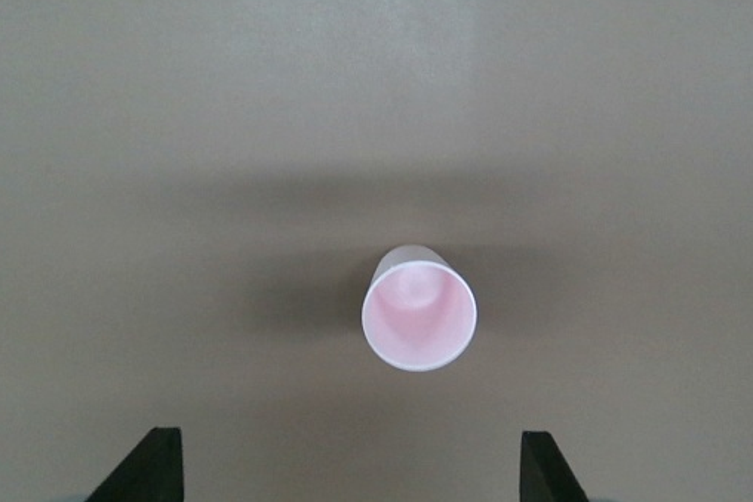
| the pink cup distance (gripper tips) | 29.9 cm |
